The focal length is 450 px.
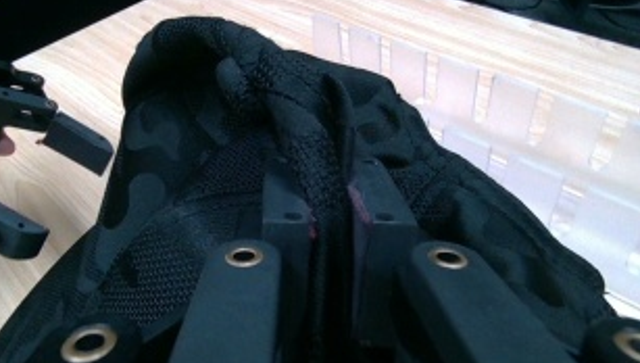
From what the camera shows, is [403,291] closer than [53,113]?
Yes

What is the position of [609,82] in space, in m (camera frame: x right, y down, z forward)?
(0.244, -0.084, 0.401)

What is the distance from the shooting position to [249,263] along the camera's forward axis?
0.070m

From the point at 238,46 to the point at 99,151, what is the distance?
7.11 inches

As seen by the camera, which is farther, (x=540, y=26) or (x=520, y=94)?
(x=540, y=26)

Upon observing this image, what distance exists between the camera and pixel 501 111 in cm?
31.1

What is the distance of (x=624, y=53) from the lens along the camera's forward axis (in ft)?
1.406

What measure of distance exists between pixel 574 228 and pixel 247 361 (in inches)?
9.54

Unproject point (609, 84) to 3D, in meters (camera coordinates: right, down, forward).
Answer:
(0.242, -0.082, 0.398)

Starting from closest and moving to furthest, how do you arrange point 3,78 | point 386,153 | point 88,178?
1. point 386,153
2. point 3,78
3. point 88,178

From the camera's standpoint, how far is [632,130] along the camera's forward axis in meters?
0.265

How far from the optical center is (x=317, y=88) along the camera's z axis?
0.358 ft

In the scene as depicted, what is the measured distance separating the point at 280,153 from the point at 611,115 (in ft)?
0.839

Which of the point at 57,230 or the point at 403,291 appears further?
the point at 57,230

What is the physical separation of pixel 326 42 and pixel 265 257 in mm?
327

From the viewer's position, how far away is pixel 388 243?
0.263 feet

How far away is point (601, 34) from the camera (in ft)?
5.304

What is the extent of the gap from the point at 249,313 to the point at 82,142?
241 millimetres

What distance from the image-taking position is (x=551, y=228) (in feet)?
0.846

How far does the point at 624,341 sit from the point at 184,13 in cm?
55.4

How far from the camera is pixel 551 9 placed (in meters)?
1.745

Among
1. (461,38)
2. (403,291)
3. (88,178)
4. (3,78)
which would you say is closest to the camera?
(403,291)

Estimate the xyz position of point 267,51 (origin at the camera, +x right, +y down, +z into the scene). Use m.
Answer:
(-0.014, -0.034, 0.115)
